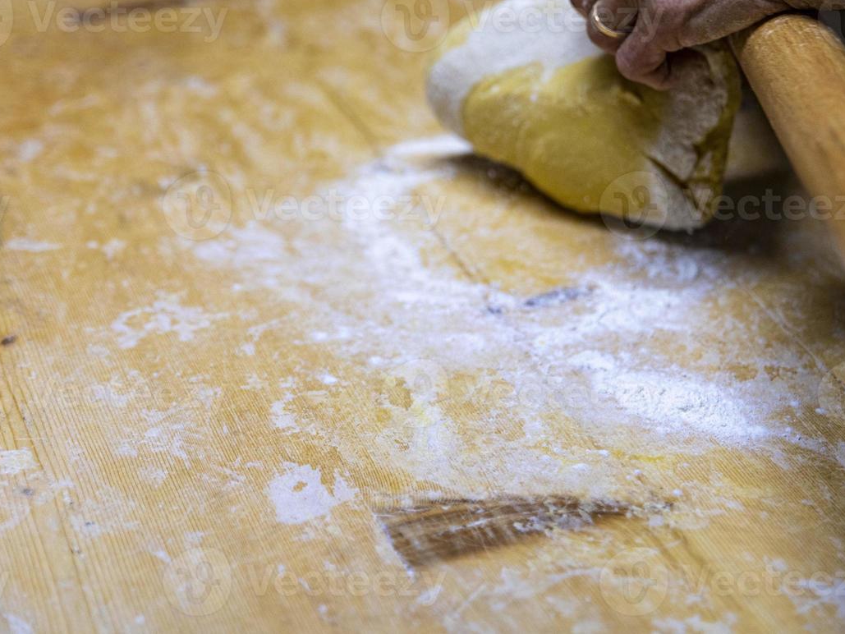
- If you stretched a string from the yellow dough seen at (587, 112) straight to point (470, 347), how long would it be? Measure in inches.
= 6.7
- If I'm looking through this camera, how far away is point (58, 145)? Measure in inches.
= 42.2
- For this image, determine the depth of the yellow dough. Measure in inches.
= 38.3
- How much is the distance from point (761, 361) to point (58, 145)? Measure in inches.
= 19.3
- How far into the scene is point (189, 512), counting from the camera? Measure in inches.
= 31.1
